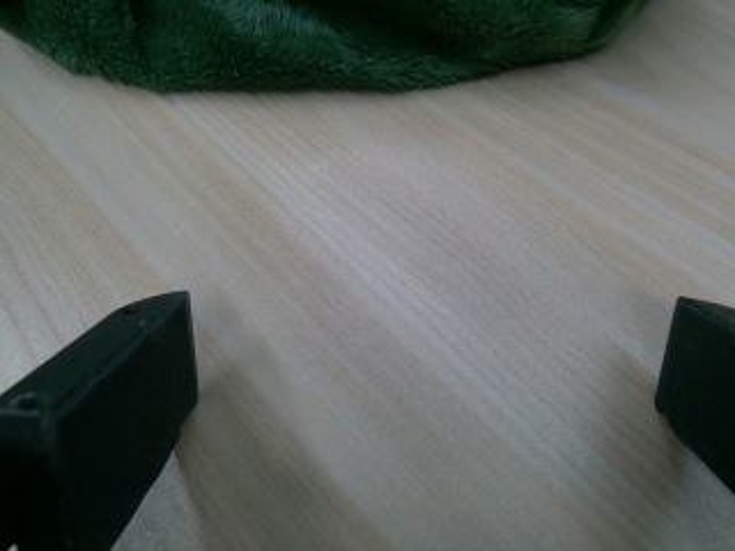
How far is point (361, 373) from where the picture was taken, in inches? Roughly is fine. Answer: 4 in.
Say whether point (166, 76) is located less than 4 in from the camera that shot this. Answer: No.
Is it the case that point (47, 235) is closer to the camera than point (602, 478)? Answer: No.
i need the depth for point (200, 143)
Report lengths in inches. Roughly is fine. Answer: 5 in.
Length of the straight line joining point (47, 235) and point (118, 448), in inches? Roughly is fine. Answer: 3 in.
